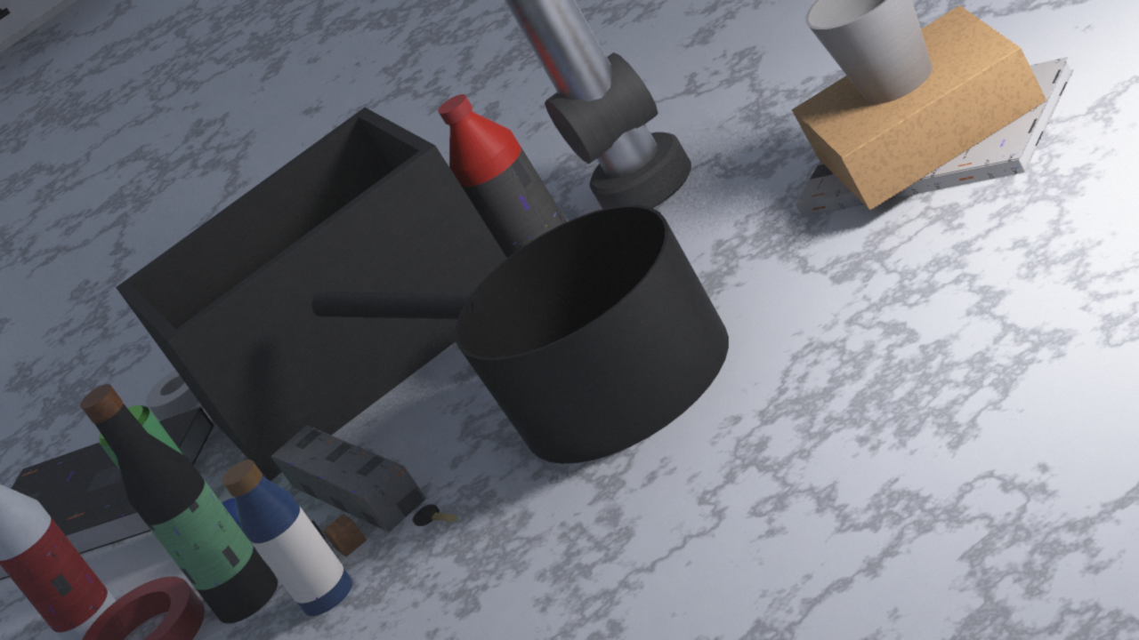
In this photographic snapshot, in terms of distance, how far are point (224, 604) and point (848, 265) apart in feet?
1.951

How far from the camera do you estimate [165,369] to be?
2585mm

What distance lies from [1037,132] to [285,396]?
715mm

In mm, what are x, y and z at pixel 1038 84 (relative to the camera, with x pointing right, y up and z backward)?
(400, 201, -2084)

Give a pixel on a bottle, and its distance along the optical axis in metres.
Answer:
(497, 177), 2.273 metres

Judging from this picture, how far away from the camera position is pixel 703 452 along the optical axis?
75.09 inches

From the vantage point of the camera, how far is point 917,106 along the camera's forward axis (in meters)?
2.036

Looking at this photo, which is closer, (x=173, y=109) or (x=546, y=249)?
(x=546, y=249)

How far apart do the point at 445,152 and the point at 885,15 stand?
0.773m

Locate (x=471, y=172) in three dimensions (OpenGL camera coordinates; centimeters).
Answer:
(-9.1, 13.8, -227.0)

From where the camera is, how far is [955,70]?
205.4 centimetres

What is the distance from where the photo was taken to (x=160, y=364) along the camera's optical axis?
260.1 centimetres

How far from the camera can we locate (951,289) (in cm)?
191.6

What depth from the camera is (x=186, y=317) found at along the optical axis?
2373 mm

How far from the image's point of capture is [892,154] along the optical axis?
203.9cm

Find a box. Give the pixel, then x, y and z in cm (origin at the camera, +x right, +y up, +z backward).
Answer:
[926, 117], at (29.7, 16.8, -203.3)

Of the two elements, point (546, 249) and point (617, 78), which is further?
point (617, 78)

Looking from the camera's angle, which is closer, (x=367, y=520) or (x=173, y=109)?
(x=367, y=520)

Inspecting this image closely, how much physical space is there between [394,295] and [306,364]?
16.3 centimetres
